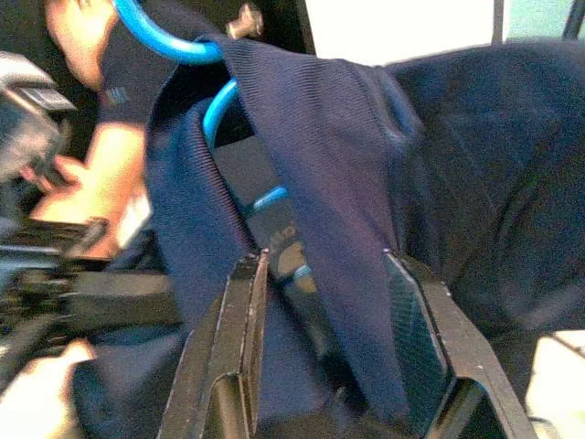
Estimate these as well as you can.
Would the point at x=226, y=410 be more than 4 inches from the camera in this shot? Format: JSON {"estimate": false}
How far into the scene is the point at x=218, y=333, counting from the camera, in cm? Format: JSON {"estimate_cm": 7.3}
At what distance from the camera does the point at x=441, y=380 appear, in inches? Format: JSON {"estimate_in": 2.7}
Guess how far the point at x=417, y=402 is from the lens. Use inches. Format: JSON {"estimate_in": 3.0}
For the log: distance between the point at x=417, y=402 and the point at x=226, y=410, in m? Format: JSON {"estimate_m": 0.040}
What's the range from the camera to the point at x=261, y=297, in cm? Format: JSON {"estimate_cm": 8.5}
